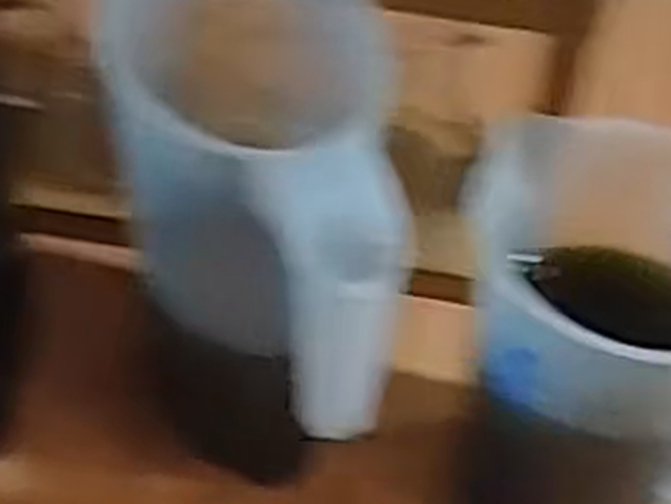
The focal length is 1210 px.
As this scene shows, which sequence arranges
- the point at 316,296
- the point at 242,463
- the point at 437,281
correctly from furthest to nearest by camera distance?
the point at 242,463 → the point at 437,281 → the point at 316,296

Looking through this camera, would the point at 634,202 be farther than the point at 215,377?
No

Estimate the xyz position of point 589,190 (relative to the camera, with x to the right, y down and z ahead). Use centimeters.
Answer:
(10.1, -2.5, 48.7)

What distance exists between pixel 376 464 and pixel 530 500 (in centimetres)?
7.5

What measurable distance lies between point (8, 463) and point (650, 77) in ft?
1.59

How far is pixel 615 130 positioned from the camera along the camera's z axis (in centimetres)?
47.8

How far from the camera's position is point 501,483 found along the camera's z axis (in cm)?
52.6

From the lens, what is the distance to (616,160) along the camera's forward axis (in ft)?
1.57

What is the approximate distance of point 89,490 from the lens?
0.55 metres

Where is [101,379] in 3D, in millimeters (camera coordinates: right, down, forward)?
(-112, 61, 578)

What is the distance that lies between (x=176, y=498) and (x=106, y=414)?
2.18 inches

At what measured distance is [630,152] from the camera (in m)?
0.48

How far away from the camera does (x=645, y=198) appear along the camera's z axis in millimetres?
480

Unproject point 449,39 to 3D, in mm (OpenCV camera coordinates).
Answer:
(54, -101, 577)

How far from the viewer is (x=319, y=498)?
0.55m

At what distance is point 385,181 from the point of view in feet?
1.30

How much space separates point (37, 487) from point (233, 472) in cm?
8.9

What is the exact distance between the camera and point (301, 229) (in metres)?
0.39

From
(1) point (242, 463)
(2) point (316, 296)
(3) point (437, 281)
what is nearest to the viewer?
(2) point (316, 296)

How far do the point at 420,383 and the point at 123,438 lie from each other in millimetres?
142

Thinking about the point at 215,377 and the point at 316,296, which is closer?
the point at 316,296

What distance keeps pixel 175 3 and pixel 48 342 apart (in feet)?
0.64

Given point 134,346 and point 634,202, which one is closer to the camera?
point 634,202
